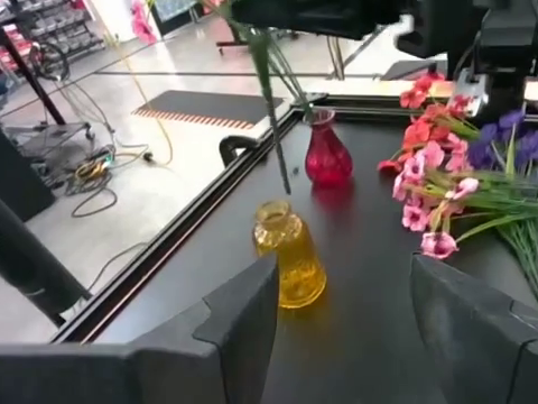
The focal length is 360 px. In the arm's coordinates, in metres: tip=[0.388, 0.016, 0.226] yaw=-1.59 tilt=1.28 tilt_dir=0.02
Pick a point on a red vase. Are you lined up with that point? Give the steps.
Red vase: at (327, 157)
Going straight down, the gripper lands: below the image
Gap right in the image ≈ -0.015 m
Gap up in the image ≈ 0.361 m
Image right, in the arm's axes = (cos(yaw), sin(yaw)) = (cos(-1.59), sin(-1.59)) = (-0.019, -1.000)
Image up, in the arm's axes = (-sin(yaw), cos(yaw)) = (1.000, -0.019)
Move = gap right * image right + gap up * image up = -0.015 * (-0.019, -1.000) + 0.361 * (1.000, -0.019) = (0.361, 0.008) m
Goal = tip + move = (0.388, 0.016) + (0.361, 0.008) = (0.749, 0.024) m
Distance to move = sqrt(0.361^2 + 0.008^2) = 0.361 m
Lined up (within 0.02 m)? 0.361 >= 0.02, so no
